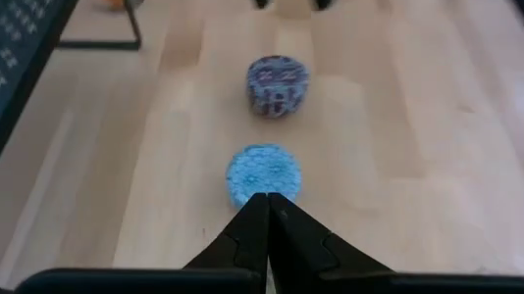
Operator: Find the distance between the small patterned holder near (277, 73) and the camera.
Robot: 31.8 centimetres.
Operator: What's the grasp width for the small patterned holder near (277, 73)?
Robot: 5.9 centimetres.
